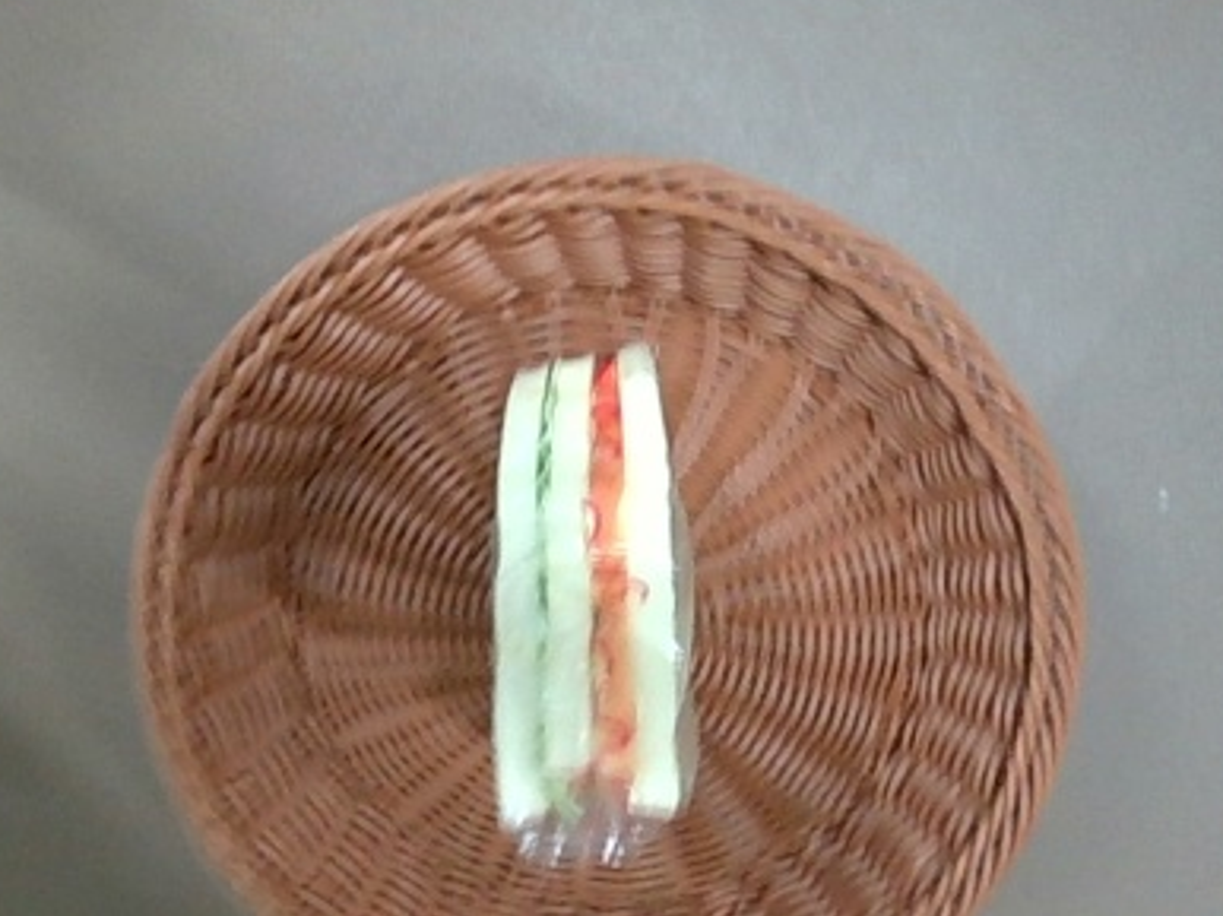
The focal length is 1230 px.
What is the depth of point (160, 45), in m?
0.40
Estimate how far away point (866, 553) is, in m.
0.41
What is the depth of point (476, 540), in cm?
41.2
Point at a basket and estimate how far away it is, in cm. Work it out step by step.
Location: (888, 572)
Endpoints: (137, 616), (1078, 616)
Apparent size = 1078 - 137 = 941 px
Physical size ≈ 29.0 cm
Depth = focal length × physical size / apparent size = 1230 × 29.0 / 941 = 37.9 cm
